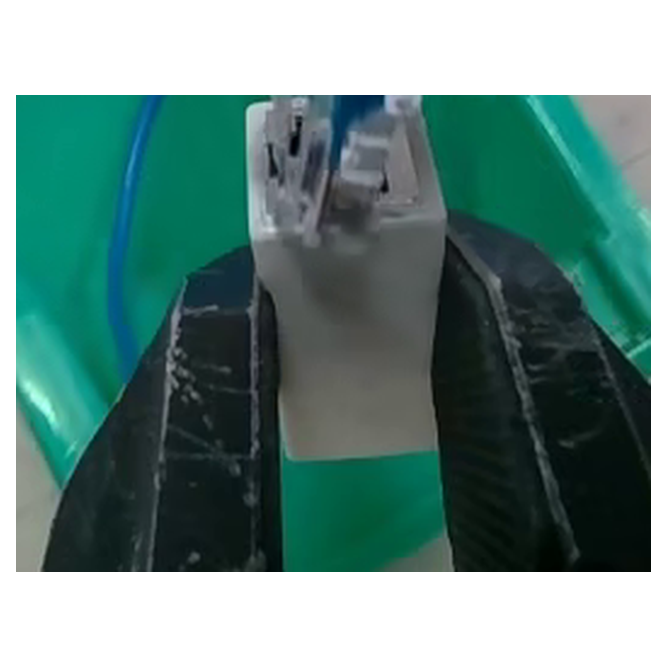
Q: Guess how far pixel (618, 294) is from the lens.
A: 7.0 inches
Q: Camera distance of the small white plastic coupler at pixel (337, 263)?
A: 3.3 inches
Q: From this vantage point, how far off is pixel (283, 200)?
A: 3.3 inches
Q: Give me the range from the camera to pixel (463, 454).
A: 3.1 inches
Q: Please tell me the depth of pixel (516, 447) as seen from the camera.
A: 2.5 inches
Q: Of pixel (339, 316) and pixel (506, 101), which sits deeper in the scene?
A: pixel (506, 101)
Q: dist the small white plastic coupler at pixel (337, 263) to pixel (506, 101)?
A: 4.4 inches
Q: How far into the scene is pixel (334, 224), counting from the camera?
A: 3.2 inches
